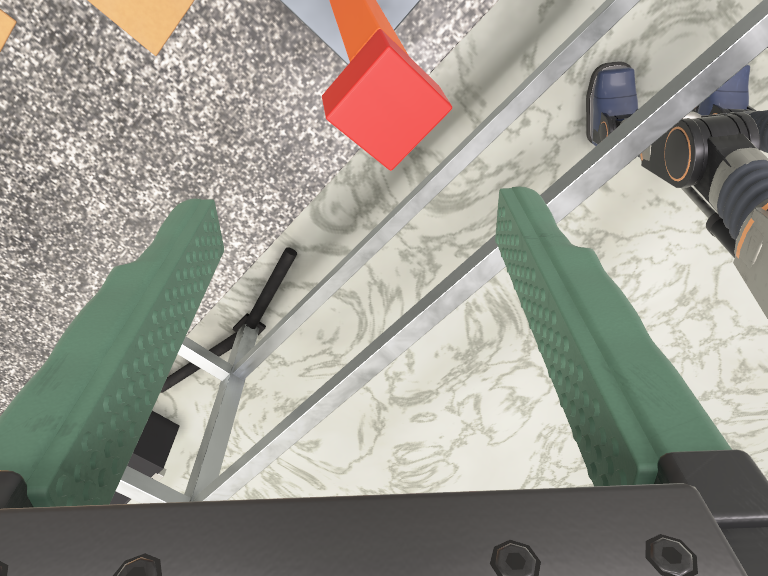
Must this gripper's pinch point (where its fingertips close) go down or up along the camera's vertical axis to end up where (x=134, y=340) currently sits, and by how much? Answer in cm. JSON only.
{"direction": "down", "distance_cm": 3.0}

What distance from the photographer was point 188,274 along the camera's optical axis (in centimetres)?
13.6

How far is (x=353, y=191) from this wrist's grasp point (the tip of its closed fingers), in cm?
131.9

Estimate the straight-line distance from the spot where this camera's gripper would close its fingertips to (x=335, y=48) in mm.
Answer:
452

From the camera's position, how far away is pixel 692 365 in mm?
1800

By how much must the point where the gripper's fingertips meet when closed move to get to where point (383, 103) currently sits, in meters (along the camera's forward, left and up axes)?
(0.196, -0.007, 0.097)

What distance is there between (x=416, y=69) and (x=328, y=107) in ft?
0.200

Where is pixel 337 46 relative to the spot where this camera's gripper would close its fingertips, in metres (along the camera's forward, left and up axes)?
(0.394, 0.038, 0.217)

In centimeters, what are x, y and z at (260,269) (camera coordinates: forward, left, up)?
(158.1, 34.2, 5.1)

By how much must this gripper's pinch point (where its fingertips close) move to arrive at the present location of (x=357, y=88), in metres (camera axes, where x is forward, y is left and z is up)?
(0.188, 0.009, 0.104)

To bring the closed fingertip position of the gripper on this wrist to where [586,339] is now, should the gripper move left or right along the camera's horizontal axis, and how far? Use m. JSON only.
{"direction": "right", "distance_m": 0.044}

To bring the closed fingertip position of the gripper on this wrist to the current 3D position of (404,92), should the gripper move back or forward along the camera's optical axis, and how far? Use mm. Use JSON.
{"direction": "forward", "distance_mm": 194}

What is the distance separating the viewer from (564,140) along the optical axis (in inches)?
55.29

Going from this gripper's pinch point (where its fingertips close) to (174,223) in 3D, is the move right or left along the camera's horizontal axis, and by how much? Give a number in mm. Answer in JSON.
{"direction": "left", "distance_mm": 47}

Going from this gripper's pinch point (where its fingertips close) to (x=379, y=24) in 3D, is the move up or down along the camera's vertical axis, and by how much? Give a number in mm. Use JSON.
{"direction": "up", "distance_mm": 157}

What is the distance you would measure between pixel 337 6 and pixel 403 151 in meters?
0.177

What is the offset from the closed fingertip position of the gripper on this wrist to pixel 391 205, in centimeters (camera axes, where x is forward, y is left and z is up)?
(132.0, -2.7, 19.5)

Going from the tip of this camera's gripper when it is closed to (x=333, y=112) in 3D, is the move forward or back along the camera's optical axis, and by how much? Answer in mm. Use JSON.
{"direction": "forward", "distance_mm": 195}

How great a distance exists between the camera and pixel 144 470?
174.2cm
